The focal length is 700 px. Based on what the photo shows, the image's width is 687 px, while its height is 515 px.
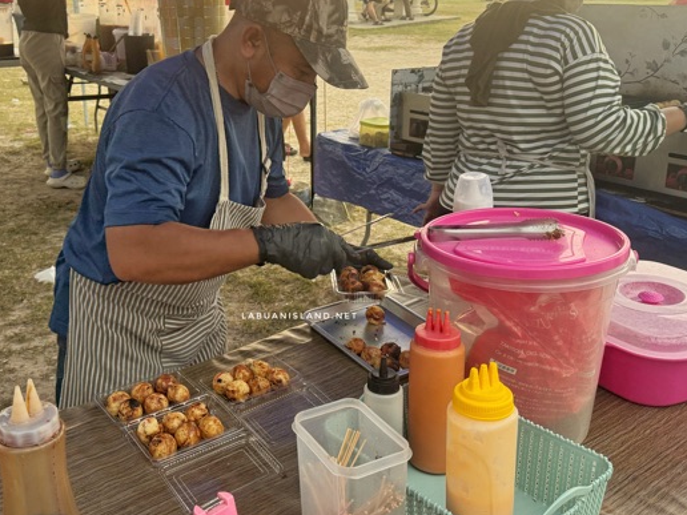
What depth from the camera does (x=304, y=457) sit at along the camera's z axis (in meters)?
1.03

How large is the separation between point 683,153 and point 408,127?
1506 millimetres

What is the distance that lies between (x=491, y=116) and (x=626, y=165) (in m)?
0.78

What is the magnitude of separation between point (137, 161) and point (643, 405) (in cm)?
125

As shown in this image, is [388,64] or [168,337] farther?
[388,64]

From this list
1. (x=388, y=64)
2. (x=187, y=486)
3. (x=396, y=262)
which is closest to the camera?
(x=187, y=486)

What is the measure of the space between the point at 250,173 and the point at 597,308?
3.75 ft

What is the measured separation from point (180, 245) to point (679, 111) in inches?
82.9

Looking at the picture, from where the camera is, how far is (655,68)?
3.61 meters

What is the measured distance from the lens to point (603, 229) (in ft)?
4.60

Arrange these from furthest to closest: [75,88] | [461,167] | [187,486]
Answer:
[75,88] > [461,167] > [187,486]

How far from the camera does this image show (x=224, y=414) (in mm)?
1437

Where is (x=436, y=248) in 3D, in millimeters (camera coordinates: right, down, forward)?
(165, -17, 1282)

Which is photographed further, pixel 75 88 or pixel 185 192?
pixel 75 88

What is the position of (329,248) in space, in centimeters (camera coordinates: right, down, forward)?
(-4, -2, 174)

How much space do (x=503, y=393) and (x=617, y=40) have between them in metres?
3.25

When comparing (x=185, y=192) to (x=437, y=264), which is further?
(x=185, y=192)

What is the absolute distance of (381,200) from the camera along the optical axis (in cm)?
431

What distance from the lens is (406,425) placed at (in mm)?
1324

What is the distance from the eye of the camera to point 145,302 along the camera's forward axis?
2.01m

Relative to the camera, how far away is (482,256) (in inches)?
48.9

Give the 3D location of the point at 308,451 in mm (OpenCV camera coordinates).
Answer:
(-52, 280, 1011)

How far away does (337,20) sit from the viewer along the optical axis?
1780 mm
